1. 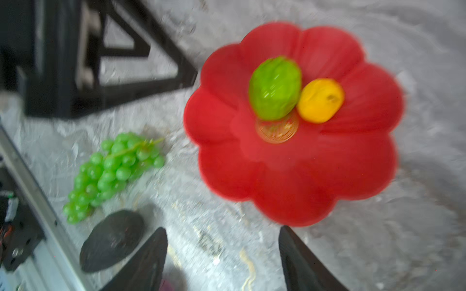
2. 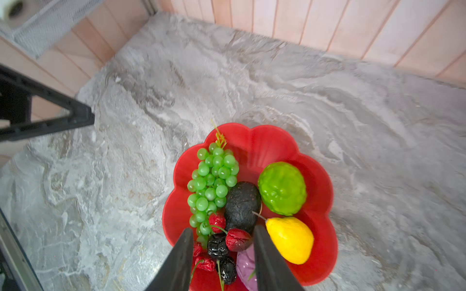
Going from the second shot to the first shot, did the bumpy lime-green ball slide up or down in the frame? up
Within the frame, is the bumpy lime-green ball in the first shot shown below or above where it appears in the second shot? above
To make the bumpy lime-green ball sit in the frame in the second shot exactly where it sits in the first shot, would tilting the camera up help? no
